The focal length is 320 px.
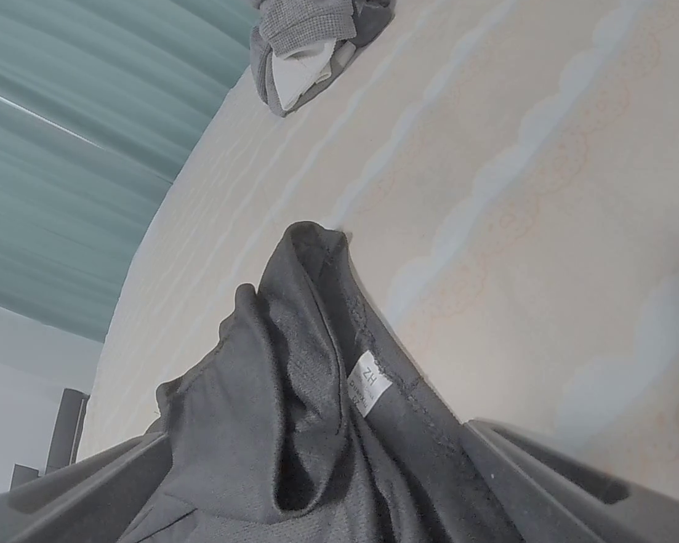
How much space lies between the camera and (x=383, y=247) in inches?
5.83

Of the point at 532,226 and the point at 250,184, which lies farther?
the point at 250,184

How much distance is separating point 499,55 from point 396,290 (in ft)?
0.42

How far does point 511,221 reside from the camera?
0.345 feet

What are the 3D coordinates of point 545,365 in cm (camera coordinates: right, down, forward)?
(5.9, 2.6, 8.0)

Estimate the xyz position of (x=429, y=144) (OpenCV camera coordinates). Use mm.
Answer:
(45, -63, 151)

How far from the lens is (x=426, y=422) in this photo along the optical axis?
0.323 feet

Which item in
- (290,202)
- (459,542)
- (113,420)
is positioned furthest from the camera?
(113,420)

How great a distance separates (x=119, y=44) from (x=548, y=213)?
5.597ft

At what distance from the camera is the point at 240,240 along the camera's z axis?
11.40 inches

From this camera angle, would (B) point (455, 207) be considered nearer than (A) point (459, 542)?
No

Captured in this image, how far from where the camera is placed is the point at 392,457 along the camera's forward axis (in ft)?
0.32

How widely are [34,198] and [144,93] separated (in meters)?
0.92

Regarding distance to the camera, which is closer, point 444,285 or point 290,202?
point 444,285

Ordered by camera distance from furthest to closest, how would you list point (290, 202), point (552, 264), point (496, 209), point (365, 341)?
point (290, 202)
point (365, 341)
point (496, 209)
point (552, 264)

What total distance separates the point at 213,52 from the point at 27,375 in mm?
2414

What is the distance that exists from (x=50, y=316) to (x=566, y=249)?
2.87 m

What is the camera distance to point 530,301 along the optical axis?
91 mm

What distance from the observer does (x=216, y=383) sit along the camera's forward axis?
180mm

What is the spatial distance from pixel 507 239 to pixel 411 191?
0.06 metres

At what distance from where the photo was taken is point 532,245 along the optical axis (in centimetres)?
9.7

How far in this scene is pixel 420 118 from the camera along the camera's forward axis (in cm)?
16.3

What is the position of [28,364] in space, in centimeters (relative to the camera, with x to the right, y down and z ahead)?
(-220.9, 66.3, 159.6)
